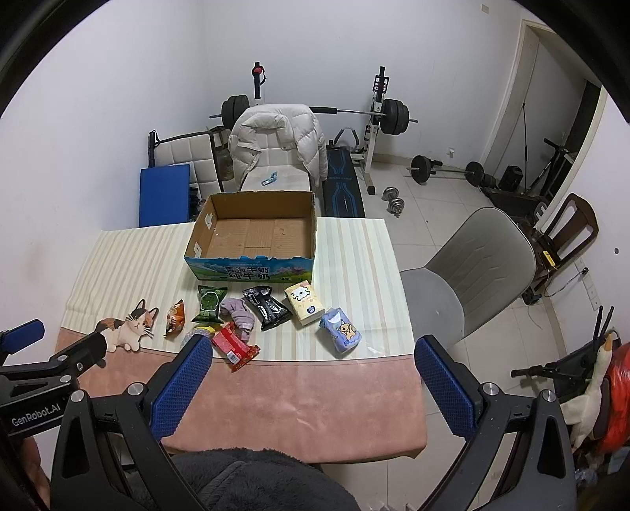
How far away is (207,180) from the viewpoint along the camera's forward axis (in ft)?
3.890

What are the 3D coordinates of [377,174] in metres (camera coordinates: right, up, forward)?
(0.621, 0.841, 2.144)

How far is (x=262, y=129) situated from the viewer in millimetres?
1283

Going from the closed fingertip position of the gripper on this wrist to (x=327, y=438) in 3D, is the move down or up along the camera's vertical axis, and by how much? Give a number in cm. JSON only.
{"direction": "down", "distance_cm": 32.3}

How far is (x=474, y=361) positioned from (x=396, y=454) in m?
1.084

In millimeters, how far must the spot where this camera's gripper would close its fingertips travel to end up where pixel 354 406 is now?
426

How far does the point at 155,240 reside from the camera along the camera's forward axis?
2.353 ft

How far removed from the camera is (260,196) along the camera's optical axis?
69.6 centimetres

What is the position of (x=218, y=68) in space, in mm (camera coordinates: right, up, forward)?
(-786, 1648, 1448)

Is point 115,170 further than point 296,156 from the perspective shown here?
No

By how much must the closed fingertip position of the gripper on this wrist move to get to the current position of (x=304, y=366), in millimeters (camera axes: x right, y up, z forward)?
(-17, -191, 377)

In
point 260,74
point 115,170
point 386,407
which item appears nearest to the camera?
point 386,407

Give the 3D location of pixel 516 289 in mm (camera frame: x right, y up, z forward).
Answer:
(685, -88, 600)

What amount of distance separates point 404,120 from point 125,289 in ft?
6.386

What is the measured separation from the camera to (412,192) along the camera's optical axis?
2029 mm

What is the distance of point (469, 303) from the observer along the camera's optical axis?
84.6 cm

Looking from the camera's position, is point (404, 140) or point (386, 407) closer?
point (386, 407)

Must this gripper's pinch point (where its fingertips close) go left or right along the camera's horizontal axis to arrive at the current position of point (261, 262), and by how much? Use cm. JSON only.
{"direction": "left", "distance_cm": 11.7}

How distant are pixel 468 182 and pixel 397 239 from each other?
4.909ft

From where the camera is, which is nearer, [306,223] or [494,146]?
[306,223]

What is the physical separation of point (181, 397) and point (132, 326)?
2.088 feet

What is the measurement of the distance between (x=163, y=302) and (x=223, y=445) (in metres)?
0.413

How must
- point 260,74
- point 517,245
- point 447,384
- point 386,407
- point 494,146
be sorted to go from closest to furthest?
1. point 447,384
2. point 386,407
3. point 517,245
4. point 260,74
5. point 494,146

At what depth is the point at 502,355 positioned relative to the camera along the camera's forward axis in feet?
3.708

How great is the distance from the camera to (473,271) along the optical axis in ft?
2.696

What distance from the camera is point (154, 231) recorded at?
2.442 feet

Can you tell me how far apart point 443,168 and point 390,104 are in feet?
3.814
